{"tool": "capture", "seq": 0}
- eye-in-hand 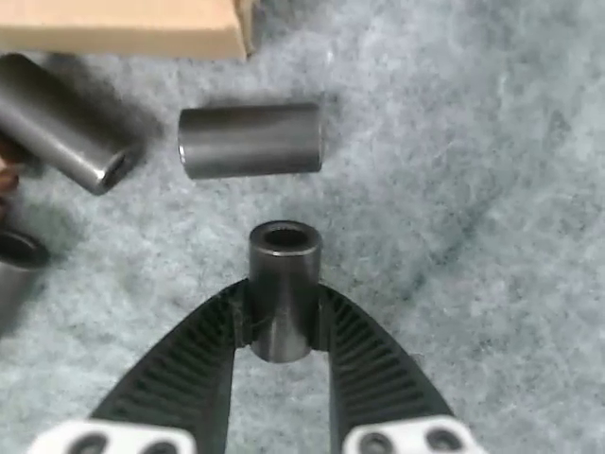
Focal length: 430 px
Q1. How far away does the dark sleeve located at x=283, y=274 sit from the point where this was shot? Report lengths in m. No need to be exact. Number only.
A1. 0.10

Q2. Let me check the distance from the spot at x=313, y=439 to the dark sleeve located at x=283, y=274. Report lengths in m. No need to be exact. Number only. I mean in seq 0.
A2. 0.06

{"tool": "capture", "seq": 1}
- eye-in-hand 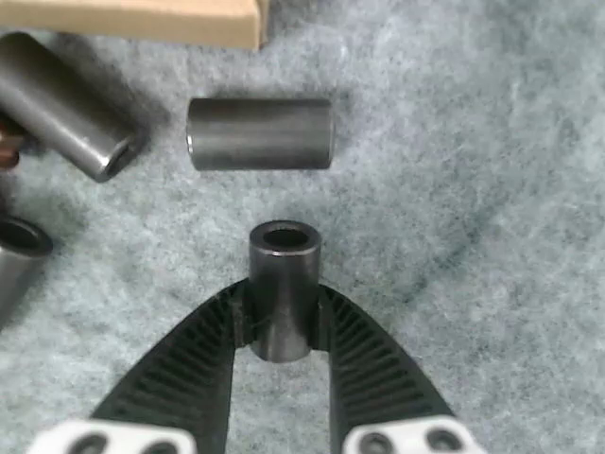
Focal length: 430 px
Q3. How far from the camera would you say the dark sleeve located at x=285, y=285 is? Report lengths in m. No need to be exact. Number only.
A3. 0.10

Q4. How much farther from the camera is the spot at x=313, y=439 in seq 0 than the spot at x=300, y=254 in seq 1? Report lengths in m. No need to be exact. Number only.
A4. 0.03

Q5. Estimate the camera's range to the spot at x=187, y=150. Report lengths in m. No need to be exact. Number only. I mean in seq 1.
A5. 0.12

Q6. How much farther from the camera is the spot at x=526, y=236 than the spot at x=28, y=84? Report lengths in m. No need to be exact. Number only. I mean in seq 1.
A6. 0.03

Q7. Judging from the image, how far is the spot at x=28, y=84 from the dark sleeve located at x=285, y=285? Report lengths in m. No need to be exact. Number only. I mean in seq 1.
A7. 0.07

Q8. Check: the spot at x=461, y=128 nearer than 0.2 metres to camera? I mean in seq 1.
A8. Yes.

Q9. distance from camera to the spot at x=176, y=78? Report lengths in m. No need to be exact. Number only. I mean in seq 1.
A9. 0.11

